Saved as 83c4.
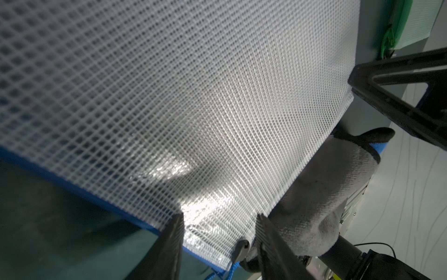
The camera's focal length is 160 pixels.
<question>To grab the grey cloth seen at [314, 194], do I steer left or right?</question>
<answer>right</answer>
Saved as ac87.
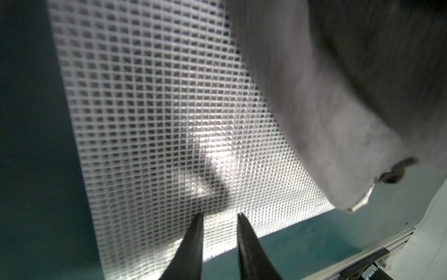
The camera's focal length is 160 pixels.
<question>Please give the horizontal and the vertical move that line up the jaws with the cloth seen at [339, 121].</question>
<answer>66 mm to the right, 55 mm up</answer>
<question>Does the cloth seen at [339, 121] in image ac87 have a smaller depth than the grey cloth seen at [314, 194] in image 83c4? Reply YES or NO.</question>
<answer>YES</answer>
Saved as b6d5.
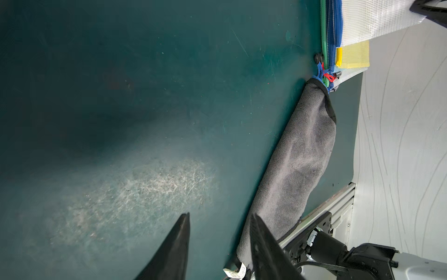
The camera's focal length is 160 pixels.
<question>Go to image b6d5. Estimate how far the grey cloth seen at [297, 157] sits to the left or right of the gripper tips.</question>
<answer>137 mm to the right</answer>
